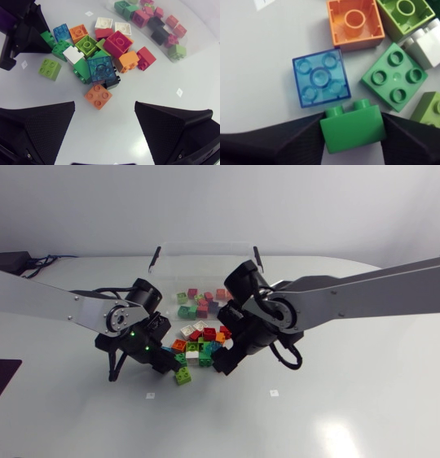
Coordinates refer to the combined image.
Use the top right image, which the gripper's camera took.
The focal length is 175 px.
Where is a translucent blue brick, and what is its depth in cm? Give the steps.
Position in the image: (319, 77)
Edge pixels: (295, 84), (346, 72)
Size in the image = sqrt((346 - 295)^2 + (84 - 72)^2) = 52 px
Actual size: about 3.1 cm
Depth = focal length * actual size / size in the image = 175 * 3.1 / 52 = 10.4 cm
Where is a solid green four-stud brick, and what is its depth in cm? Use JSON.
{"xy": [394, 76], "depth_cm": 10.4}
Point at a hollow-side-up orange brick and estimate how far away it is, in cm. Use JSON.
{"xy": [354, 20], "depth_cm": 11.2}
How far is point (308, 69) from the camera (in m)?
0.102
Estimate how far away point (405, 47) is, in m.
0.118
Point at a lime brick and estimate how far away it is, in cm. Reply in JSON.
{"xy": [438, 111], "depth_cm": 9.9}
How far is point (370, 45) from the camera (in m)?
0.116
